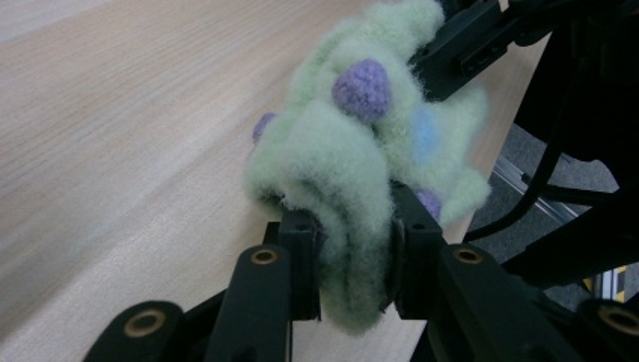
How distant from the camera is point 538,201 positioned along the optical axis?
42.71 inches

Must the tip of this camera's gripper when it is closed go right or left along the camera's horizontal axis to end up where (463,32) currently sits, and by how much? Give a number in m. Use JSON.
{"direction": "right", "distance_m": 0.041}

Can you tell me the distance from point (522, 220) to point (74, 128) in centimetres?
120.0

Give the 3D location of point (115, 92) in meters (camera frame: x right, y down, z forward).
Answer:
(-0.079, -0.034, 0.126)

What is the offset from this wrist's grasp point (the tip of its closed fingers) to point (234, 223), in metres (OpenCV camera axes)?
(-0.041, 0.008, 0.006)

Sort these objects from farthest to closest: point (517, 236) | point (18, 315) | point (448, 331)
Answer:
point (517, 236) → point (18, 315) → point (448, 331)

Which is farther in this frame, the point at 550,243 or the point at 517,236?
the point at 517,236

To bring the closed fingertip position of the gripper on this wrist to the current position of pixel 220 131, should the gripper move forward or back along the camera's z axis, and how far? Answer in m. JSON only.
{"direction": "forward", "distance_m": 0.020}

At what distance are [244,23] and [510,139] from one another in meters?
1.216

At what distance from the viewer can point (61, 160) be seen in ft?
0.359

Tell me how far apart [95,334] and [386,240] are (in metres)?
0.087

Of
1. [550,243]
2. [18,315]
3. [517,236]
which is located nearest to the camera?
[18,315]

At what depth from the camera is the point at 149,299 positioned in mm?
101

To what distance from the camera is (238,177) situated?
0.419 feet

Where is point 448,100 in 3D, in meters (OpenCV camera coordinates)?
(0.049, -0.031, 0.123)

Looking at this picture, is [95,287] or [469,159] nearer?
[95,287]

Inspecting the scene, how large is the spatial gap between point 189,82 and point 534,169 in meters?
1.265

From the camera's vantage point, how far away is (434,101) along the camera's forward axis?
0.118 metres

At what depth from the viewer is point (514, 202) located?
105.6cm

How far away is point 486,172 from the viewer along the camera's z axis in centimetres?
17.3

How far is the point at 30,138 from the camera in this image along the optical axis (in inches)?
4.30

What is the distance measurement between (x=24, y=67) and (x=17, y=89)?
0.41 inches

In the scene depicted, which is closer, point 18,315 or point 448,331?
point 448,331

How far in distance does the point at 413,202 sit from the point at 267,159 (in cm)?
3.8

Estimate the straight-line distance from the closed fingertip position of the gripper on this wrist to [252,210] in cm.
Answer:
3.7

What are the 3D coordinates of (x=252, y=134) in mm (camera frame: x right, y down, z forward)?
(-28, -19, 136)

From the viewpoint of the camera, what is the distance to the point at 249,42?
0.159 meters
